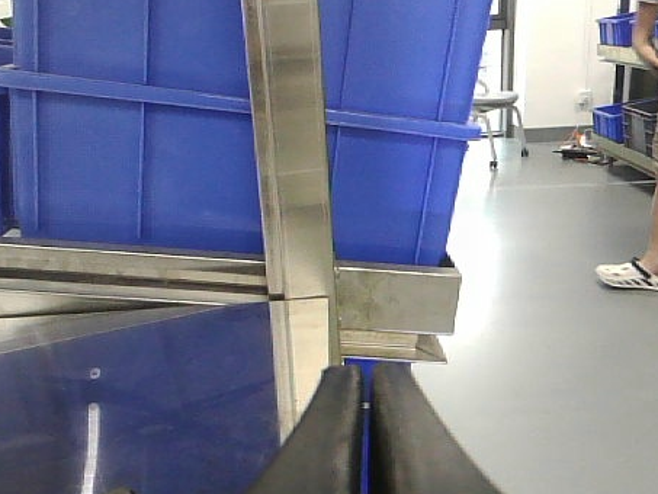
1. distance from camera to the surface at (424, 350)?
About 79.1 cm.
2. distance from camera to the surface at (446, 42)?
About 70.8 cm.
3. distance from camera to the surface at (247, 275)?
About 71.4 cm.
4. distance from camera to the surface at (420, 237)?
About 77.4 cm.
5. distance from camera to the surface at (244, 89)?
About 70.5 cm.
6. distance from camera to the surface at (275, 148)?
About 63.4 cm.
